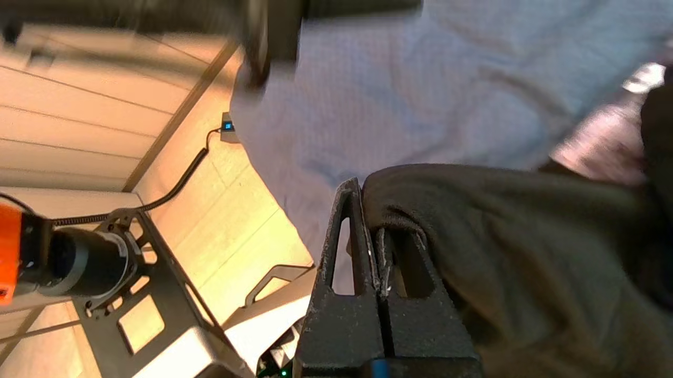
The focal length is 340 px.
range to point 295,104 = 34.2 cm
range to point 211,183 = 129.5 cm
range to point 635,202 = 16.2 cm
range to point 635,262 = 16.3 cm
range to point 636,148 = 18.6 cm
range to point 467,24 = 26.2 cm
